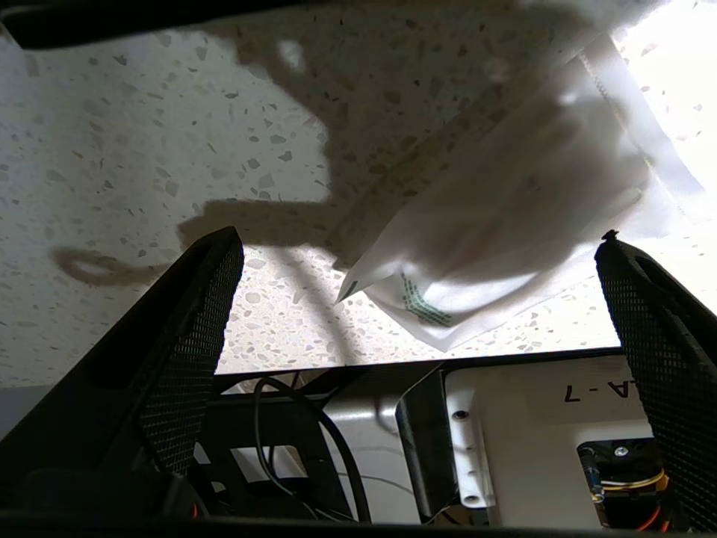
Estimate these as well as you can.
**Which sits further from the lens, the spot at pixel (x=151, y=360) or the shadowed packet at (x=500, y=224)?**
the shadowed packet at (x=500, y=224)

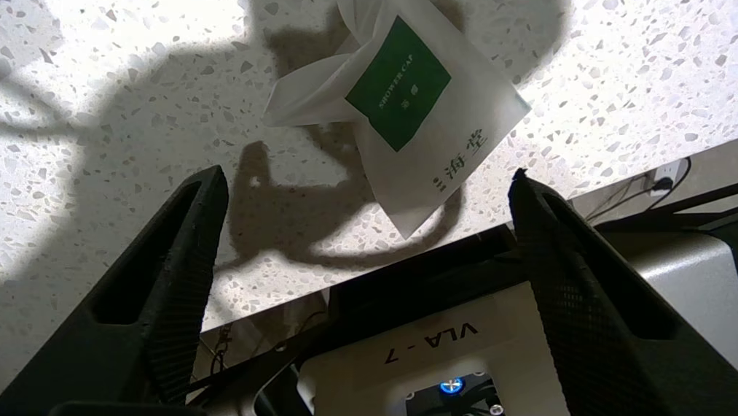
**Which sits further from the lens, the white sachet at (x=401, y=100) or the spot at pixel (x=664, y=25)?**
the spot at pixel (x=664, y=25)

